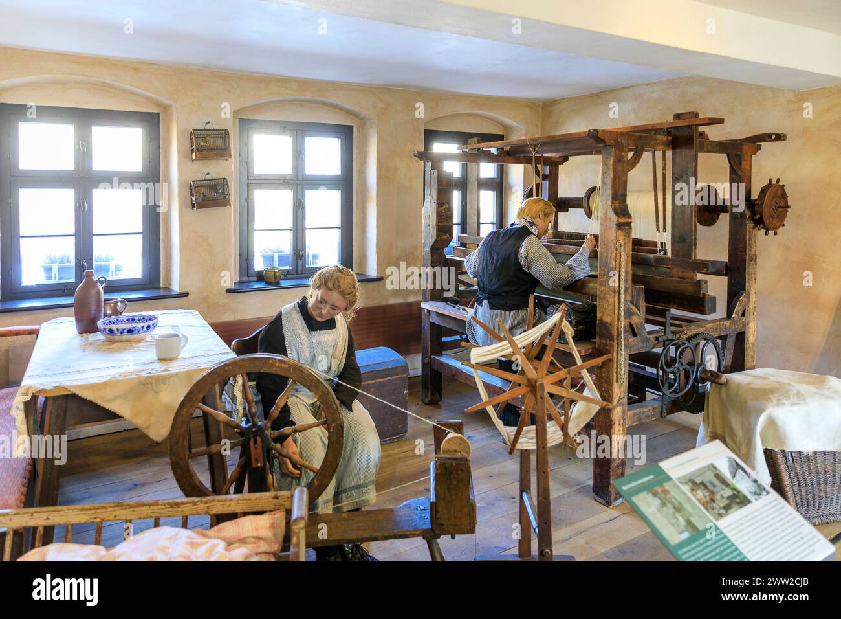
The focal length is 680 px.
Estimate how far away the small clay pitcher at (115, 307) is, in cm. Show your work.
Endpoints: (103, 307), (127, 307)
True size ~ 13.3 cm
Apparent size = 127 - 103 = 24 px
Depth = focal length * true size / apparent size = 680 * 13.3 / 24 = 376.8 cm
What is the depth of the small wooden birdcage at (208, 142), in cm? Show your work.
Endpoints: (190, 144), (230, 144)
True size ~ 31.0 cm
Apparent size = 230 - 190 = 40 px
Depth = focal length * true size / apparent size = 680 * 31.0 / 40 = 527.0 cm
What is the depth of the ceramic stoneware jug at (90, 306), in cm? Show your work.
Endpoints: (90, 269), (84, 334)
True size ~ 34.5 cm
Apparent size = sqrt((90 - 84)**2 + (334 - 269)**2) = 65 px
Depth = focal length * true size / apparent size = 680 * 34.5 / 65 = 360.9 cm
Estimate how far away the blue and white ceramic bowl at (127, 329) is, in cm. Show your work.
Endpoints: (98, 328), (157, 325)
True size ~ 30.2 cm
Apparent size = sqrt((157 - 98)**2 + (328 - 325)**2) = 59 px
Depth = focal length * true size / apparent size = 680 * 30.2 / 59 = 348.1 cm
